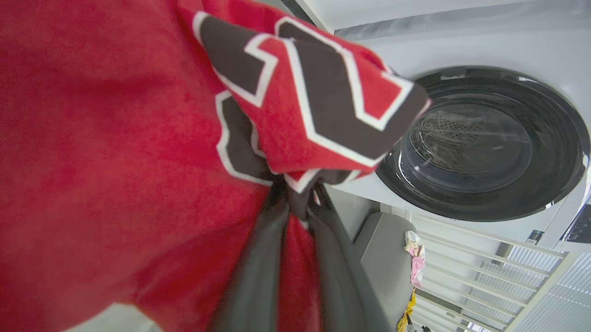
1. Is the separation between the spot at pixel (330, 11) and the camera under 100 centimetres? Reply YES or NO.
YES
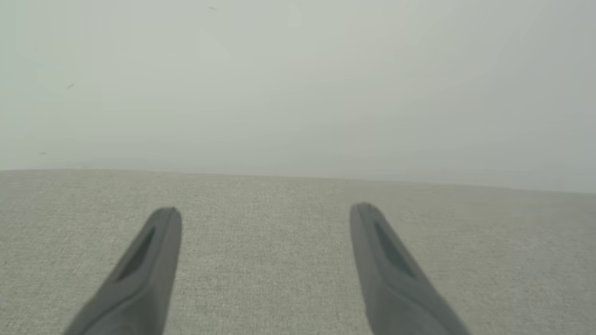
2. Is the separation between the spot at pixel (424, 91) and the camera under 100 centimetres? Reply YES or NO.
YES
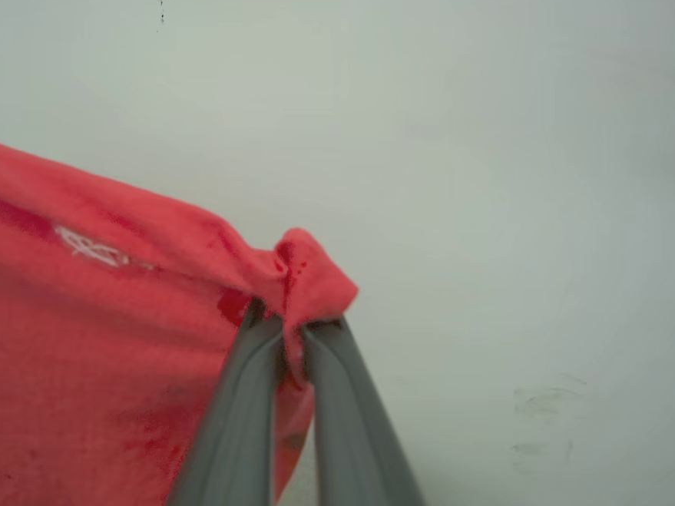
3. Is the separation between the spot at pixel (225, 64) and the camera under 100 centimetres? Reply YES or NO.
YES
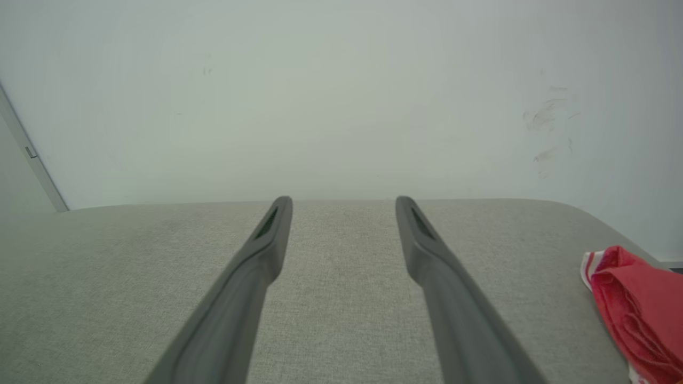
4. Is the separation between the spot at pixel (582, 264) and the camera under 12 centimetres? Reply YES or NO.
NO
